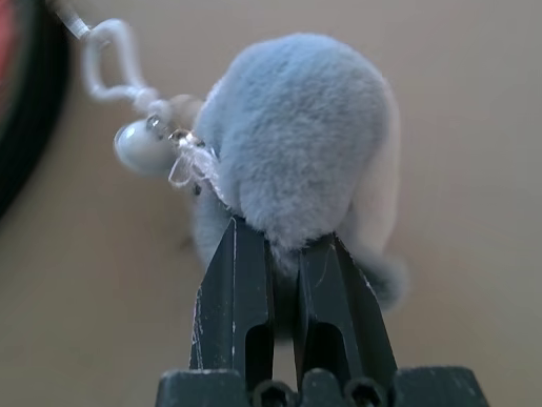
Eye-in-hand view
Input: The white clasp at pixel x=112, y=53 and pixel x=289, y=136: distance (m)?
Output: about 0.096m
Input: Is the white clasp at pixel x=112, y=53 further away from the camera than the grey plush ball at pixel x=300, y=131? (yes/no)
Output: yes
Input: I'd like the distance from the camera to pixel x=144, y=370. Measure in m.
Output: about 0.134m
